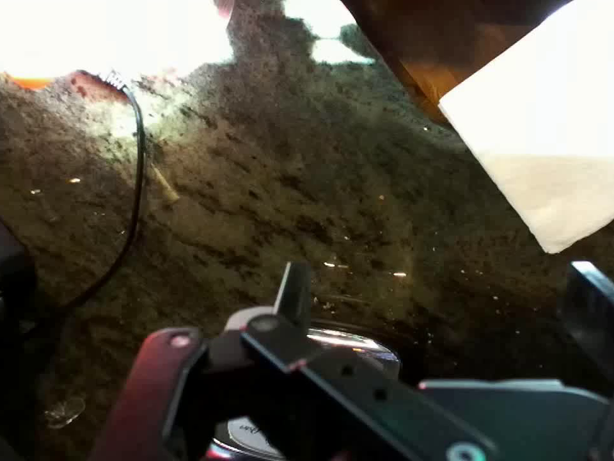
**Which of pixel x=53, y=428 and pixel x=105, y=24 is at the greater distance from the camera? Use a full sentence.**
Of pixel x=53, y=428 and pixel x=105, y=24, the one farther from the camera is pixel x=53, y=428.

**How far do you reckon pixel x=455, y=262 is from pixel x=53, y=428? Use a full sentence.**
Pixel x=455, y=262 and pixel x=53, y=428 are 0.520 metres apart.

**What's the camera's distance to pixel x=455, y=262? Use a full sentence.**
From the lens, pixel x=455, y=262 is about 0.399 metres away.

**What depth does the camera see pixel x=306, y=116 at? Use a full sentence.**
Along the camera's viewing axis, pixel x=306, y=116 is 0.398 metres out.

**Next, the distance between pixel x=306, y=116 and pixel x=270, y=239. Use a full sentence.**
The 3D distance between pixel x=306, y=116 and pixel x=270, y=239 comes to 0.118 metres.

